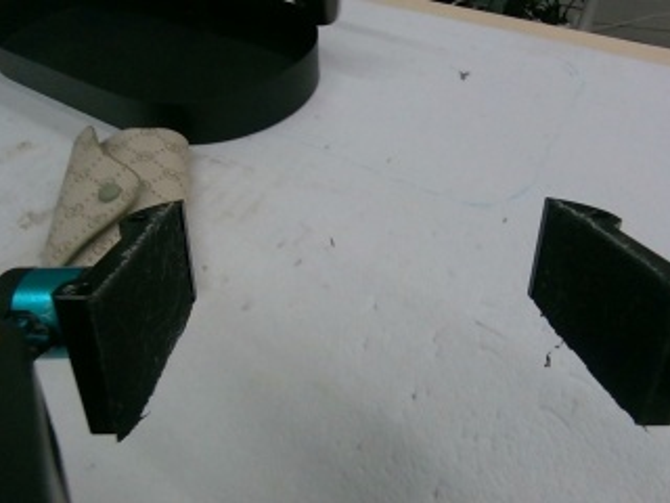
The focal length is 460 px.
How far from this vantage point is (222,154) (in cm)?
27.1

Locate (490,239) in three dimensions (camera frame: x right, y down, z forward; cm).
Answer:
(7.5, -0.6, 22.0)

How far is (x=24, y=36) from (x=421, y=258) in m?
0.40

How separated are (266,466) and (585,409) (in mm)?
115

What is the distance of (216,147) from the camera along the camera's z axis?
275 mm

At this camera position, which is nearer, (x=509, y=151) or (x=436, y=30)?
(x=509, y=151)

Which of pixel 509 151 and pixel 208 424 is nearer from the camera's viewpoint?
pixel 208 424

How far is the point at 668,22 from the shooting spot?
1754mm

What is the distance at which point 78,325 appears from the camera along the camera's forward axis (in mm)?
68

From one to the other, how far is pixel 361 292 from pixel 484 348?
0.184ft

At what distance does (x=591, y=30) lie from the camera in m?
1.71

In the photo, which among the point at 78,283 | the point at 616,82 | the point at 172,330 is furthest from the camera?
the point at 616,82

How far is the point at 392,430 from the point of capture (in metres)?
0.16

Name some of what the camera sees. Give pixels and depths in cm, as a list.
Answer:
- pouch [97,206]: 19.9 cm
- tray [155,72]: 33.5 cm

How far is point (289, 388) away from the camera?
173mm

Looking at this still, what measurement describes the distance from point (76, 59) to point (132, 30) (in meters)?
0.06

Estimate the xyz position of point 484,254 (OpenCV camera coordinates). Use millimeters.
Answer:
(70, 1, 214)

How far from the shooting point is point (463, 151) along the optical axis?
0.27 meters
